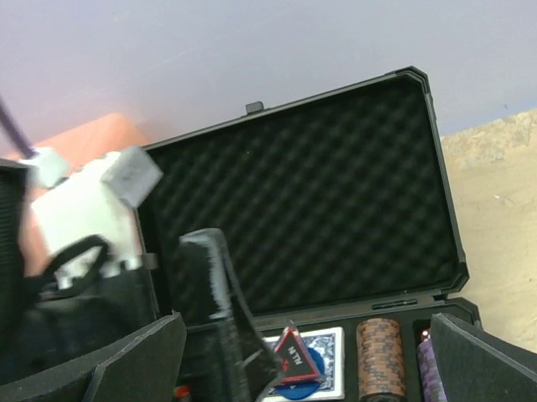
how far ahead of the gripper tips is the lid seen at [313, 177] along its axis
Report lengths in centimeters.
26.8
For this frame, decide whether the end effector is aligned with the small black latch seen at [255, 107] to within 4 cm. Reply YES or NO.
NO
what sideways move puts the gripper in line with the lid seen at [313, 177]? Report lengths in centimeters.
right 0.6
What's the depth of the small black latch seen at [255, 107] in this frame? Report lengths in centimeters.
42.8
